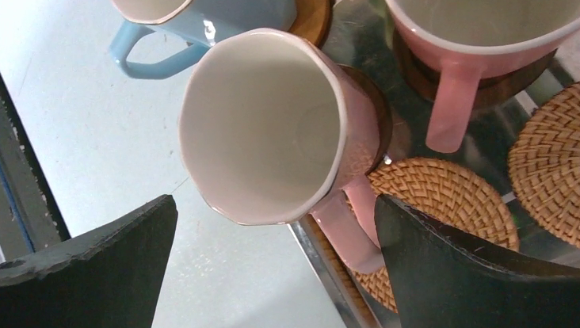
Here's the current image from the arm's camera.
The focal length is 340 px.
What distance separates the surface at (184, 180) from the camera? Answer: 314 mm.
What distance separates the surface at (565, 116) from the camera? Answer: 193 mm.
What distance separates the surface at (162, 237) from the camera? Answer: 130 mm.
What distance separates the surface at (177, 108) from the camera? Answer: 314 mm.
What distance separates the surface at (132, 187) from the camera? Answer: 341 mm.
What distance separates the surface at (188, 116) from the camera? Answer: 159 mm.
